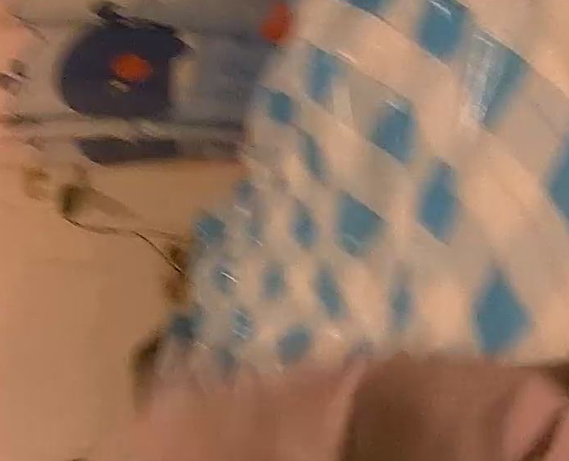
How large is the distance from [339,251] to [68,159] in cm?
65.4

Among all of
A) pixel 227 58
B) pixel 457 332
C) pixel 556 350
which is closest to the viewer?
pixel 556 350

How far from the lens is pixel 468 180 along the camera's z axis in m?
0.327

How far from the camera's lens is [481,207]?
311mm

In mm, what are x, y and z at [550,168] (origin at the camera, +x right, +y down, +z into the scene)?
(142, -39, 245)

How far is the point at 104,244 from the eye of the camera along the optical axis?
124.8cm

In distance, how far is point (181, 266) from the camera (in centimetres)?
130.1

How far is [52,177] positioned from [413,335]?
3.134 feet

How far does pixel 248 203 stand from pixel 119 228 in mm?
512

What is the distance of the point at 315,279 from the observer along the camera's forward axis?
1.956 ft

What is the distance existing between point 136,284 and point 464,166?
1.150 metres

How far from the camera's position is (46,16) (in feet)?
2.239

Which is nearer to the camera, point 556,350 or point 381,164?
point 556,350

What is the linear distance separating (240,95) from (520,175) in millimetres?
619

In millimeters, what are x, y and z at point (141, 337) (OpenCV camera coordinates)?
(-361, 266, 1227)

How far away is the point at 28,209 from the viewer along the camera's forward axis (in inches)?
45.08

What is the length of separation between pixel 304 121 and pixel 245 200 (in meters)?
0.304

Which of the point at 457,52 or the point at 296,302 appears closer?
the point at 457,52

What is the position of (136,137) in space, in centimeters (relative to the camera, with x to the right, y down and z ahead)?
(-25.8, -17.3, 87.1)

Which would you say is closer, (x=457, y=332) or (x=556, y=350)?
(x=556, y=350)

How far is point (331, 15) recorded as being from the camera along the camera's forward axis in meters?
0.466

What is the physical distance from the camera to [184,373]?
861 mm

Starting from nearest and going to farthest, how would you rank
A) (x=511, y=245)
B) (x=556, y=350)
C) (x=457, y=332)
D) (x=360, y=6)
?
(x=556, y=350) → (x=511, y=245) → (x=457, y=332) → (x=360, y=6)
